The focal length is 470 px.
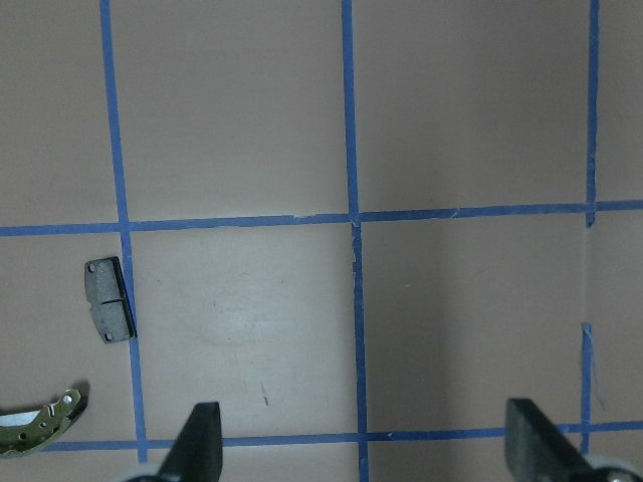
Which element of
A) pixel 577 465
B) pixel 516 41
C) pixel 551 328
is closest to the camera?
pixel 577 465

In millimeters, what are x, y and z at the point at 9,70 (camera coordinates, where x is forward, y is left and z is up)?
(468, 318, 174)

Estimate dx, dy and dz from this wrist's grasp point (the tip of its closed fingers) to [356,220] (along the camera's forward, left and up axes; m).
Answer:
(0.321, -0.021, 0.081)

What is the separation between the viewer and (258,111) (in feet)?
1.545

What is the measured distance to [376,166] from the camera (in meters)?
0.476

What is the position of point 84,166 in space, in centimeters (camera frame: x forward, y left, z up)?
(47.8, 24.6, 7.9)

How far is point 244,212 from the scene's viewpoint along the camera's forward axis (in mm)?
482

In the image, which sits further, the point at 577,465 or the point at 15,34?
the point at 15,34

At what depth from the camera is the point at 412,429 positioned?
504 millimetres

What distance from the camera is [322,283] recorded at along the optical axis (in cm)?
48.9

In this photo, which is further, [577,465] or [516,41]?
[516,41]

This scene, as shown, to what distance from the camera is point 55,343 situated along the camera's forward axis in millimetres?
498

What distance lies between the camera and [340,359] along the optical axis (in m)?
0.497

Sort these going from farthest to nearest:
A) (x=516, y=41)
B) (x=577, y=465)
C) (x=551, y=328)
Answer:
(x=551, y=328), (x=516, y=41), (x=577, y=465)

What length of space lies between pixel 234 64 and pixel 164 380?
0.338m

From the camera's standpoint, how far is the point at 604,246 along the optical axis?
1.582 feet

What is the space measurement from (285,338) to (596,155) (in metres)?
0.371

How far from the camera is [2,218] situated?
484 mm

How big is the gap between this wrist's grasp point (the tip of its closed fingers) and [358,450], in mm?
387

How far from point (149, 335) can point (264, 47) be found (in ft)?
1.056

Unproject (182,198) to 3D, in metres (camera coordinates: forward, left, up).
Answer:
(0.481, 0.146, 0.046)

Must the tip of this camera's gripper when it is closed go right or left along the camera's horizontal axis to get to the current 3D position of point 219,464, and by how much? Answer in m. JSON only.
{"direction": "left", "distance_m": 0.045}

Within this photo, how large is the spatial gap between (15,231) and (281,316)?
292 mm

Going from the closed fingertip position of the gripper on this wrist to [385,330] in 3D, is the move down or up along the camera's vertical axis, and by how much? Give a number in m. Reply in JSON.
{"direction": "down", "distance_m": 0.036}

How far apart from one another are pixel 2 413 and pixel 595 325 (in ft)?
2.119

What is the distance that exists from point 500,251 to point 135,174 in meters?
0.386

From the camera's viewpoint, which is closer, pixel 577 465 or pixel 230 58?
pixel 577 465
